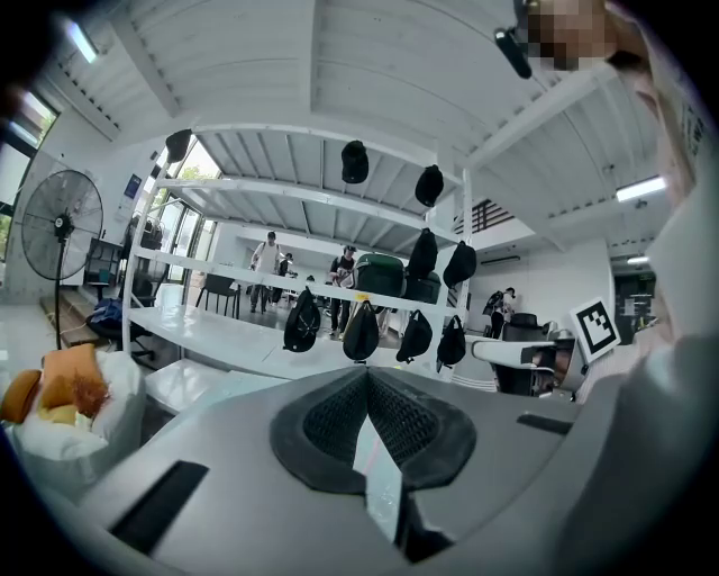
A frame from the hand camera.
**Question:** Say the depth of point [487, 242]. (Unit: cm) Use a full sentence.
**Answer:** In camera coordinates, point [487, 242] has a depth of 340.4 cm.

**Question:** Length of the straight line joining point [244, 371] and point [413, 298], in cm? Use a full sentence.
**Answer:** Taking depth into account, point [244, 371] and point [413, 298] are 96.6 cm apart.

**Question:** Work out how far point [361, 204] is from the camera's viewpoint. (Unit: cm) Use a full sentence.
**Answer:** The scene depth at point [361, 204] is 77.0 cm.

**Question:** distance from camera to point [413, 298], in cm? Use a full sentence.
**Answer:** Point [413, 298] is at a depth of 102.9 cm.

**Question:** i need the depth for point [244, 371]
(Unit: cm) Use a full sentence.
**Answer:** By my estimate, point [244, 371] is 56.8 cm from the camera.

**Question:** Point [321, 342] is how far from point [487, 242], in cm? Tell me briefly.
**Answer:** Straight-line distance, point [487, 242] to point [321, 342]: 419.7 cm.

